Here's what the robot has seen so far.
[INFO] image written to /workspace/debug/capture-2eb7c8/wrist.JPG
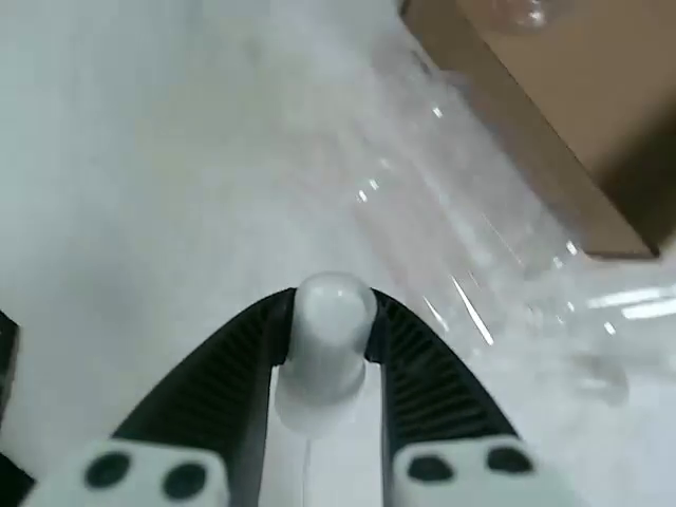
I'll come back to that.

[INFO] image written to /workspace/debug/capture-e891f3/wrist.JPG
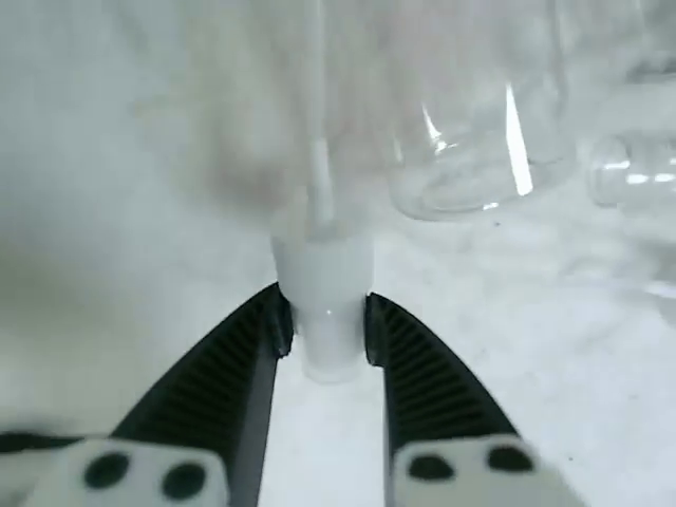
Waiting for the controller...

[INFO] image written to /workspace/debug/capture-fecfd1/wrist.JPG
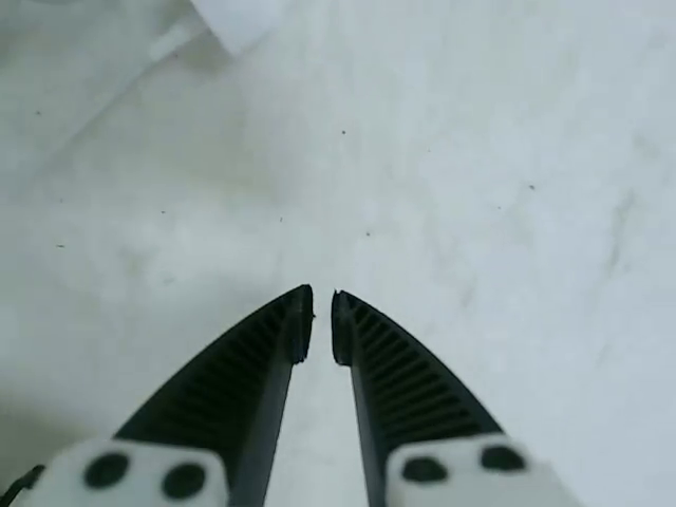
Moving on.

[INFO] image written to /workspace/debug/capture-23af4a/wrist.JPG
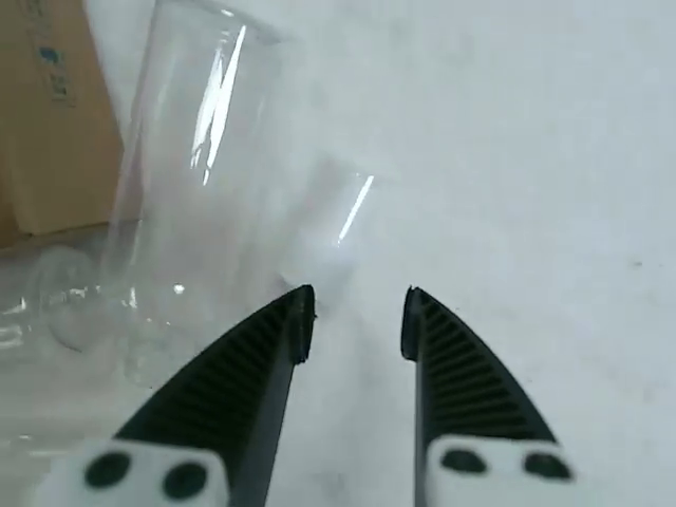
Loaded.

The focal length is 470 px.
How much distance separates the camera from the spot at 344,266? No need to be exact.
roughly 178 mm
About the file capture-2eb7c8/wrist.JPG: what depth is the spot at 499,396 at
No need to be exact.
roughly 259 mm
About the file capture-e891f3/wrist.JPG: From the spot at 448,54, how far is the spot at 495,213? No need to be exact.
roughly 51 mm
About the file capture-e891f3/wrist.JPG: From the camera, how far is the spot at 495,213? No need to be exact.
roughly 152 mm
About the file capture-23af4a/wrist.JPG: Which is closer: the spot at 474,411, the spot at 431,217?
the spot at 474,411
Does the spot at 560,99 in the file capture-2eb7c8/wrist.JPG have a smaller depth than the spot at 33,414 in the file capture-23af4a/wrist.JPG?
nope
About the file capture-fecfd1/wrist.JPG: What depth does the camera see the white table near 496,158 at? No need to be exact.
roughly 161 mm
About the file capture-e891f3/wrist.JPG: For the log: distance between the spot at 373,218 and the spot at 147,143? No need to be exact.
roughly 70 mm
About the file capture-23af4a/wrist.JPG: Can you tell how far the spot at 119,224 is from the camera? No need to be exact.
roughly 179 mm
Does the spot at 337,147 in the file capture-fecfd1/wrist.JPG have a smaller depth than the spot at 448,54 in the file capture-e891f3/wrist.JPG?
nope
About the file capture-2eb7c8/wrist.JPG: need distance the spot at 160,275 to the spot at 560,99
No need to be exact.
roughly 240 mm
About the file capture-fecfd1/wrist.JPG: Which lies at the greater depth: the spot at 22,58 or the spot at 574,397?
the spot at 574,397
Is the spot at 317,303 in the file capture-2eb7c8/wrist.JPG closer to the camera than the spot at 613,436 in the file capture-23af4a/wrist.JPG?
yep
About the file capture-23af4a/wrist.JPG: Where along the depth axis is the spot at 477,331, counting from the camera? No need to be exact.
roughly 177 mm
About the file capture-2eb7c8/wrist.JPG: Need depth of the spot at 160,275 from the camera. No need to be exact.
roughly 238 mm
